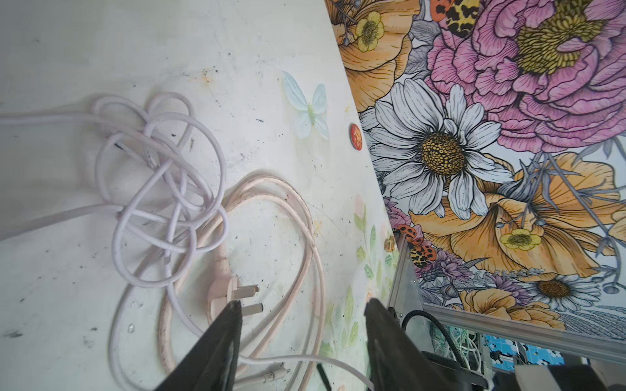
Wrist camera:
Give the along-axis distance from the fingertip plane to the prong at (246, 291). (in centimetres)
5.9
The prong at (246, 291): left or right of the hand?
left
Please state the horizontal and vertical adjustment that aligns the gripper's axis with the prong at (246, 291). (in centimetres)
left by 4.4, down by 5.6
